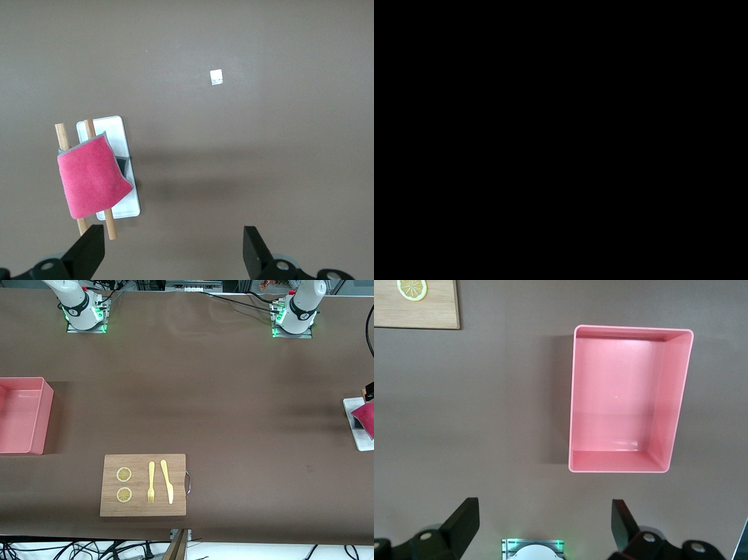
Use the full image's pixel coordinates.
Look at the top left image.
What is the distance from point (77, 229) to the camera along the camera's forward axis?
22.97 inches

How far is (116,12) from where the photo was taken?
1.650ft

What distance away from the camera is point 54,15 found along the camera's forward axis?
20.13 inches

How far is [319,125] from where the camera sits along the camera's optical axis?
51.2 cm

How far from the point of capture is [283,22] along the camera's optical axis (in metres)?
0.486

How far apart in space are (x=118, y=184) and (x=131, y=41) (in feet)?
1.001

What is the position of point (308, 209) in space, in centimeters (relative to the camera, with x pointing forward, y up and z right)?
(54.1, -16.1, 28.3)

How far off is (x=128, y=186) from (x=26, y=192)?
284mm

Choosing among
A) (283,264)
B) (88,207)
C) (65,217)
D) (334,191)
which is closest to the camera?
(283,264)

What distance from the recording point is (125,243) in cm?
58.1

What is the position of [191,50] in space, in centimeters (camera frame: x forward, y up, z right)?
(50.6, 19.2, 0.9)

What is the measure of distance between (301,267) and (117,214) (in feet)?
1.520

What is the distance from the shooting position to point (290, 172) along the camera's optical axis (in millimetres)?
531

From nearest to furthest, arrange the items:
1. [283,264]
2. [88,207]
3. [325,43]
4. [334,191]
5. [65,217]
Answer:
[283,264], [88,207], [325,43], [334,191], [65,217]

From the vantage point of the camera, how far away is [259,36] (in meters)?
0.493

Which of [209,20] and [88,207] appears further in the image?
[209,20]

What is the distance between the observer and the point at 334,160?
1.709 ft

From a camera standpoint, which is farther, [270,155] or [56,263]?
[270,155]

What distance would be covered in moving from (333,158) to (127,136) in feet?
1.537

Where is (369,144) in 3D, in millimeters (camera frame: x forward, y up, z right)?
(511, -9, 402)

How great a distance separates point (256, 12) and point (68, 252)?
53.1 centimetres

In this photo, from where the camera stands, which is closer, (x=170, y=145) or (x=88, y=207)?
(x=88, y=207)

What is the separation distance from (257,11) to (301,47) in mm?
118
